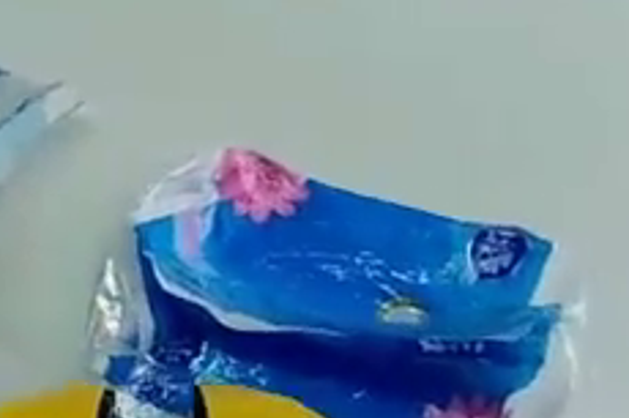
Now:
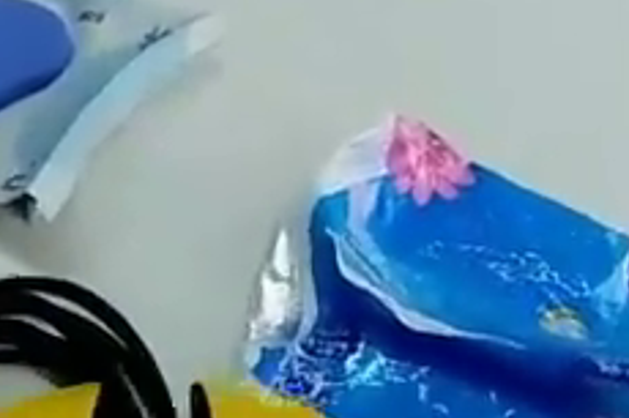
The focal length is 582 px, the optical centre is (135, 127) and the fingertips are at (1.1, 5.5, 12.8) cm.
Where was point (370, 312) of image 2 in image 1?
[198, 319]
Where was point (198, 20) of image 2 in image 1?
[52, 91]
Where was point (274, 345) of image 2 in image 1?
[122, 354]
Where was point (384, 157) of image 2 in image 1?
[213, 185]
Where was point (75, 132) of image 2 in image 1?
out of view
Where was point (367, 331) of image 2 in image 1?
[208, 336]
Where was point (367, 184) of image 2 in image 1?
[201, 210]
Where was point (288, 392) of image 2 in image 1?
[142, 394]
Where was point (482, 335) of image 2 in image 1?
[302, 328]
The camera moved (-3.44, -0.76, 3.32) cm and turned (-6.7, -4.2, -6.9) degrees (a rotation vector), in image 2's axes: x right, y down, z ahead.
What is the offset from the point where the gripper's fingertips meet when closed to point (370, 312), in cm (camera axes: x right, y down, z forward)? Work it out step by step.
Match in image 1: (198, 319)
Lens distortion: too large to triangulate
Estimated depth ≈ 13.3 cm
Right of the camera ≈ 5.9 cm
Down from the camera ≈ 4.7 cm
From the fingertips = (right, down, depth) - fingertips = (5.9, 4.7, 13.3) - (1.1, 5.5, 12.8) = (4.8, -0.8, 0.5) cm
Would closing now pinch that exact spot? maybe
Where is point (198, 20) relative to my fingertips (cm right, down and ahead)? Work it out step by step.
Match in image 1: (52, 91)
Lens distortion: small
With the camera's turn undone = (52, 91) rotated by (6.7, 4.2, 6.9) degrees = (103, 15)
Disparity in x = 103 - 198 = -95 px
Pixels from centre = 103 - 135 = -32 px
Depth = (focal length * move right - pixels from centre * move ahead) / disparity = (582 * (-3.44) - (-32) * 3.32) / (-95) = (-2002.08 - (-106.24)) / (-95) = -1895.84 / (-95) = 20.0 cm
Right of the camera = (x - centre x) * depth / focal length = (198 - 135) * 20.0 / 582 = 2.2 cm
Down from the camera = (y - centre y) * depth / focal length = (20 - 127) * 20.0 / 582 = -3.7 cm
From the fingertips = (right, down, depth) - fingertips = (2.2, -3.7, 20.0) - (1.1, 5.5, 12.8) = (1.1, -9.2, 7.2) cm
Would closing now pinch that exact spot? no
